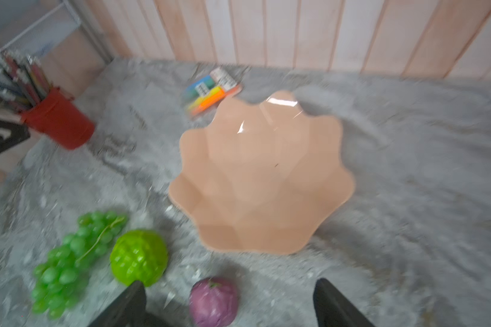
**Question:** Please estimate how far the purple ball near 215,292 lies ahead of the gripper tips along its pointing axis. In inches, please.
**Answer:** 3in.

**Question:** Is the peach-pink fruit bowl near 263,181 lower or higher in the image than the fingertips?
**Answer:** Higher.

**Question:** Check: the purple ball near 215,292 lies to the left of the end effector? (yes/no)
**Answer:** Yes.

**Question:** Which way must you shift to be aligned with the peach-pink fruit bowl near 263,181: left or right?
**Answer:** Right.

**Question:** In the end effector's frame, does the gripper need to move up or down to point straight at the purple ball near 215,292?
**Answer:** Down.

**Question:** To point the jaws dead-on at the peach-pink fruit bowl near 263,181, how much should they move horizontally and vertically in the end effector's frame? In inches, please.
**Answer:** Right by 2in and down by 3in.

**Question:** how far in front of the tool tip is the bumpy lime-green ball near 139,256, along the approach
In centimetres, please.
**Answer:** 13cm.

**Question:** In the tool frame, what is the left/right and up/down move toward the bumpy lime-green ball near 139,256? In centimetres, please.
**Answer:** Left by 11cm and down by 12cm.

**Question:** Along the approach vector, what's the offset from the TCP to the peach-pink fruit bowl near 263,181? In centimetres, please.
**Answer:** 23cm.

